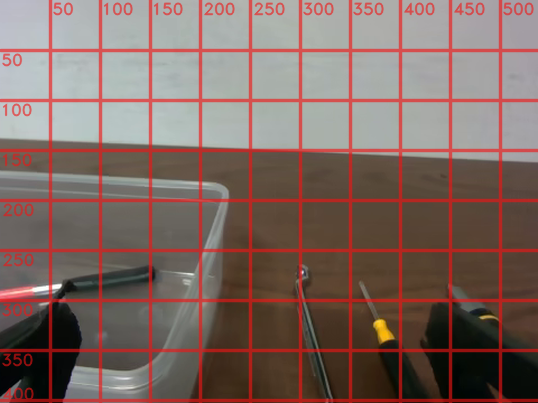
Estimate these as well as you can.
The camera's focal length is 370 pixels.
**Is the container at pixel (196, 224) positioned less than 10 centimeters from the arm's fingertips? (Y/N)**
N

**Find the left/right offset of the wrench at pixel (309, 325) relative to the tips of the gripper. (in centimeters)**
right by 5.0

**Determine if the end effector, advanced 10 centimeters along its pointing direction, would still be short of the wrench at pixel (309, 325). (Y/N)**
Y

